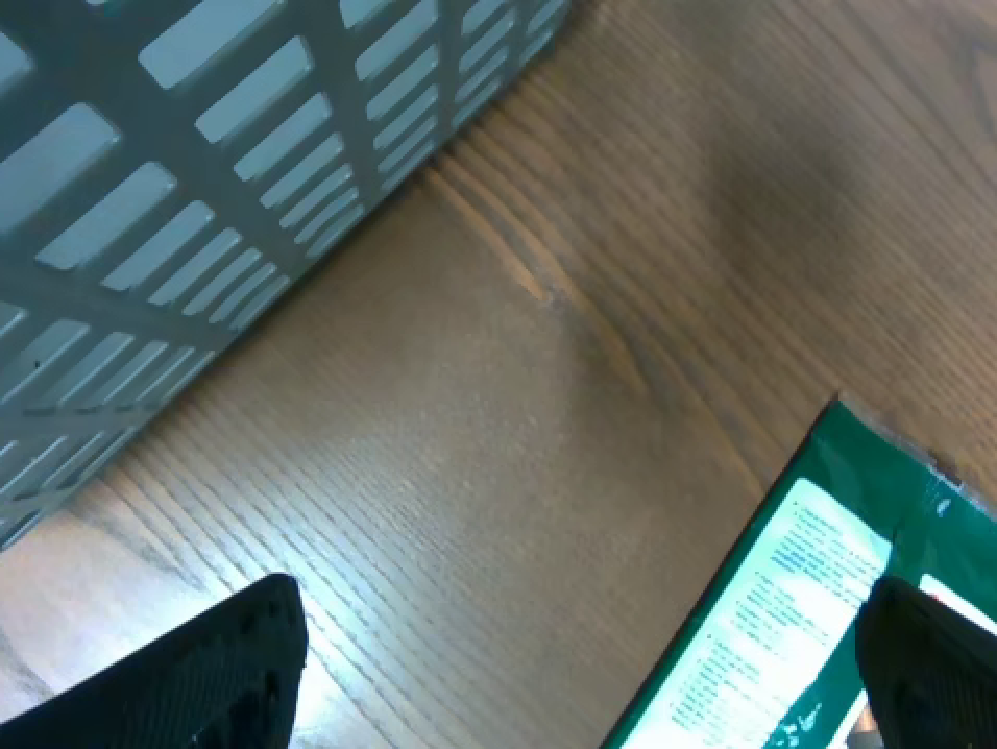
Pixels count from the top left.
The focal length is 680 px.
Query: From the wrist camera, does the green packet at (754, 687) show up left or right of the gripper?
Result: right
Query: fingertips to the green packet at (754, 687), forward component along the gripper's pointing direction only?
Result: about 12.7 cm
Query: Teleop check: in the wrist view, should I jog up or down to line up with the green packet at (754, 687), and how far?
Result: down by 17.0 cm
